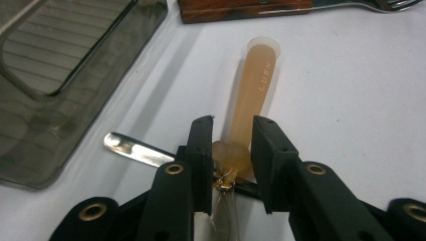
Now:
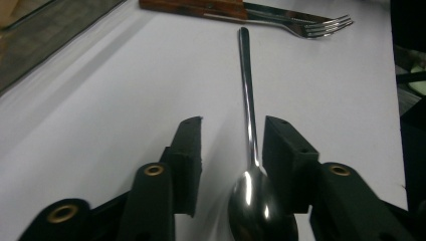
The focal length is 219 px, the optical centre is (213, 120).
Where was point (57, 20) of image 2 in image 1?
[105, 62]
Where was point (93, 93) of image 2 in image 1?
[162, 142]
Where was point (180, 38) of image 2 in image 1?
[240, 49]
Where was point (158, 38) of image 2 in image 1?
[214, 55]
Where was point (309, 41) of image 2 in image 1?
[397, 14]
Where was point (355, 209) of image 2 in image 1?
on the gripper
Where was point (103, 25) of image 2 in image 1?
[150, 53]
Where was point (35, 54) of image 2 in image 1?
[89, 108]
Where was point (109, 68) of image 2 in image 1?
[170, 105]
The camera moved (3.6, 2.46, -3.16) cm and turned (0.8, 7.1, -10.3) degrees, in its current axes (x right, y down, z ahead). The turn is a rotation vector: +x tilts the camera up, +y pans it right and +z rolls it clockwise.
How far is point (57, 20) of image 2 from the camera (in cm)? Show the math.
Match in image 1: (105, 62)
Lens distortion: small
Corrected for the turn = (105, 62) rotated by (-0.8, -7.1, 10.3) degrees = (83, 39)
Disparity in x = 83 - 57 = 26 px
Pixels from centre = 83 - 213 = -130 px
Depth = (focal length · move right - pixels from centre · move ahead) / disparity = (219 · 3.6 - (-130) · (-3.16)) / 26 = (788.4 - 410.8) / 26 = 377.6 / 26 = 14.5 cm
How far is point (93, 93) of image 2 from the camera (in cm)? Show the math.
Match in image 1: (162, 142)
Lens distortion: small
Corrected for the turn = (162, 142) rotated by (-0.8, -7.1, 10.3) degrees = (129, 134)
Disparity in y = 134 - 93 = 41 px
Pixels from centre = 134 - 120 = 14 px
Depth = (focal length · move down - pixels from centre · move ahead) / disparity = (219 · 2.46 - 14 · (-3.16)) / 41 = (538.74 - (-44.24)) / 41 = 582.98 / 41 = 14.2 cm
